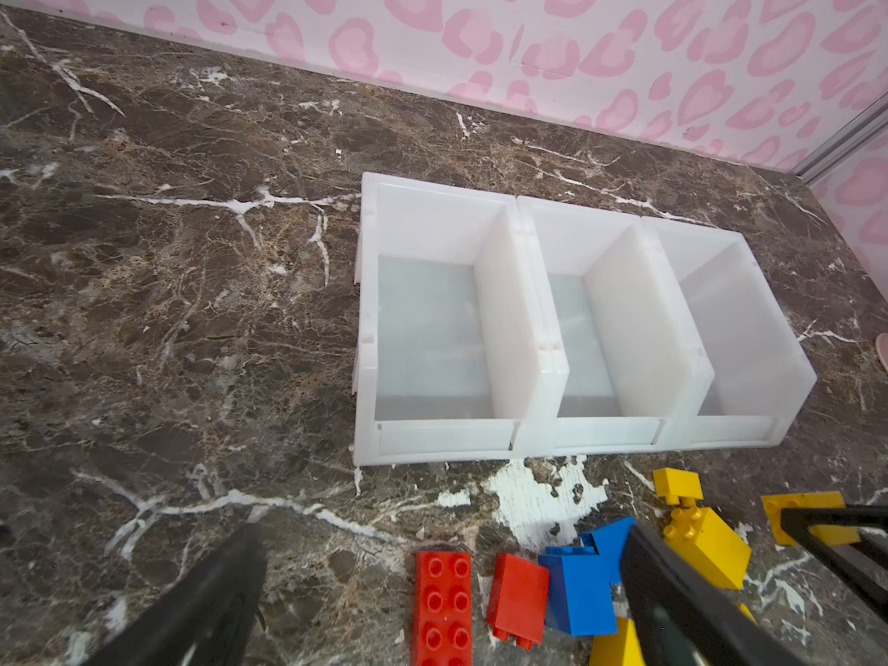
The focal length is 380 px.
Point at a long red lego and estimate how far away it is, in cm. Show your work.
Pixel: (443, 600)
Endpoints: (414, 608), (471, 608)
Apparent span = 471 - 414 = 57 px
Real span: about 3.3 cm
Depth = focal length * real span / apparent span = 380 * 3.3 / 57 = 22.0 cm
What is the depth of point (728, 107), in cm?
56.0
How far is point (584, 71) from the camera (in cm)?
49.6
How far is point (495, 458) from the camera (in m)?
0.257
